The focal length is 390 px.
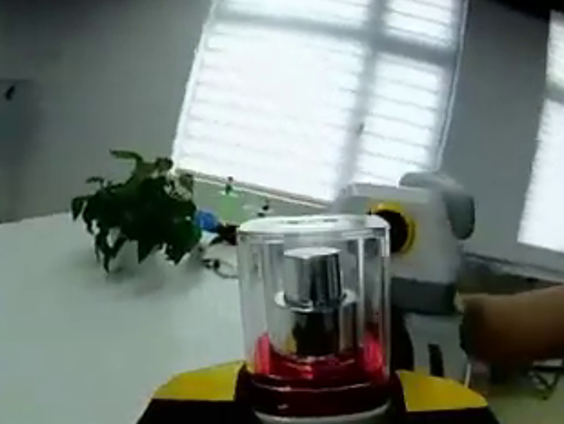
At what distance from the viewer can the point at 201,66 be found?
2.544 meters

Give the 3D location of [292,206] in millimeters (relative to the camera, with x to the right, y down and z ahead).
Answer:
(64, -35, 2491)

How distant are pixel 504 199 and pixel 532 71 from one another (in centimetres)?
94.8

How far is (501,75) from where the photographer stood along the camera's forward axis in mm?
2195

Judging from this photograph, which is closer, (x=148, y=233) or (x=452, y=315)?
(x=452, y=315)

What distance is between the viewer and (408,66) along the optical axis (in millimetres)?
2339

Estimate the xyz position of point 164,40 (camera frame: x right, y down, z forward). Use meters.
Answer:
(-0.880, -1.225, 2.517)

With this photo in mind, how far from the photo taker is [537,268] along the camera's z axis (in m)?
2.206

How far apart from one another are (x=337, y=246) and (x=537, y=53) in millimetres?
2942

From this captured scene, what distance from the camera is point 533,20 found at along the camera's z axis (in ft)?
6.903

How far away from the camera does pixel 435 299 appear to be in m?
0.179

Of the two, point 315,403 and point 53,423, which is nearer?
point 315,403

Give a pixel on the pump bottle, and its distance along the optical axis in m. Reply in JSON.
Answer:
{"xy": [317, 381], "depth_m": 0.086}

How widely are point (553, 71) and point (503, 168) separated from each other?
34.10 inches

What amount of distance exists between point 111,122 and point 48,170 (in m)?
0.727

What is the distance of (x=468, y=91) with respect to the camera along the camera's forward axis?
2.246 m

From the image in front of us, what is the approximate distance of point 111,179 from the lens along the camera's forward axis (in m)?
2.640

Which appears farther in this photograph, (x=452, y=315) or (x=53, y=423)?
(x=53, y=423)
